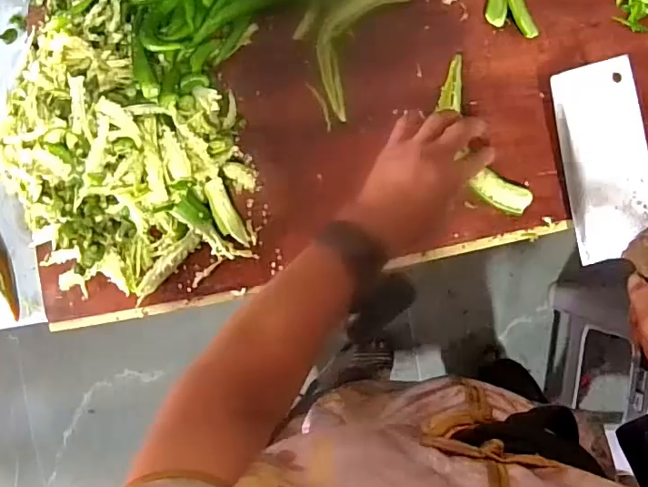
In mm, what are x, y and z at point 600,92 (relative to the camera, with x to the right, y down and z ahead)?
(251, -136, 451)

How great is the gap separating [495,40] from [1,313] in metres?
0.628

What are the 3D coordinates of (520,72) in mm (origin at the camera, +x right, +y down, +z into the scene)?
(206, -180, 544)

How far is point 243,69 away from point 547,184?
341 mm

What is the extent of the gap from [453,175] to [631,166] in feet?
0.533

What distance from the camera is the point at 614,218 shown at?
455 millimetres

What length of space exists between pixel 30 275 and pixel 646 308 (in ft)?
2.010

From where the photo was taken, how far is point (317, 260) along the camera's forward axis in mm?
404

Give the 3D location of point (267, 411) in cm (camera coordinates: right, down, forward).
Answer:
(-3.8, 11.0, 35.4)

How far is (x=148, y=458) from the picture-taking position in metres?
0.292

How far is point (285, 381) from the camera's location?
37.1 centimetres

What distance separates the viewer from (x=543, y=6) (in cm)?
53.8

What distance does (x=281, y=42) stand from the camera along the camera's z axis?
558 millimetres

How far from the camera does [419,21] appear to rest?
54.6cm

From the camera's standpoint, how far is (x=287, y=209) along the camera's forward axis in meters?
0.539

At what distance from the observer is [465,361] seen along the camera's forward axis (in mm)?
1189
